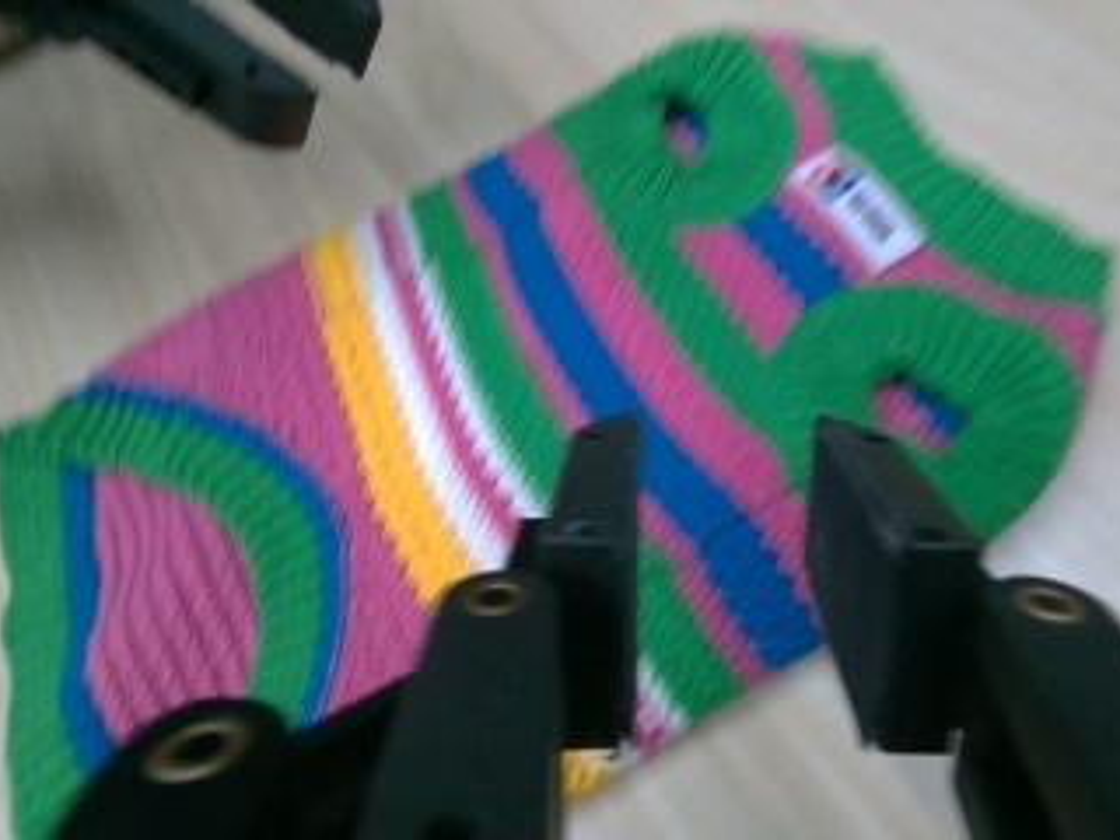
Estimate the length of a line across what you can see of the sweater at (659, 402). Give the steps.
Actual size ≈ 27.4 cm
Endpoints: (4, 758), (1026, 204)
Size in pixels = √((1026 - 4)² + (758 - 204)²) = 1162 px
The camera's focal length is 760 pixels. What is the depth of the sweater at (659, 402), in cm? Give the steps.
Distance = focal length · actual size / size in pixels = 760 · 27.4 / 1162 = 17.9 cm
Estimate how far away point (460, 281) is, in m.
0.205
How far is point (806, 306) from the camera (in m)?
0.184
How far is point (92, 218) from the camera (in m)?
0.250
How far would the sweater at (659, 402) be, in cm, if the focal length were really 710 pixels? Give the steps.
Distance = focal length · actual size / size in pixels = 710 · 27.4 / 1162 = 16.7 cm
